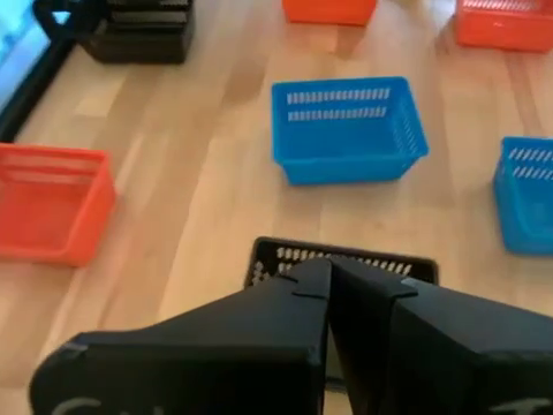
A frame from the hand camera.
The point at x=58, y=61 farther than the point at x=346, y=246 by? Round it. 0.16 metres.
Pick the nearer of the point at x=303, y=293 and the point at x=546, y=210. The point at x=303, y=293.
Please estimate how far the point at x=451, y=111 lies from the point at x=58, y=61. Round it. 0.55 metres.
Please report the distance between the lens and the point at x=451, y=111. Round it. 0.48 metres.
Guess how far the point at x=490, y=179 is from the lens. Round it. 0.42 metres.
What is the Euclidean distance between the point at x=452, y=209 and the point at x=546, y=210? Round it. 0.10 metres.
Does the point at x=452, y=209 fall at a range of less than 0.6 metres from the camera? (yes/no) Yes.
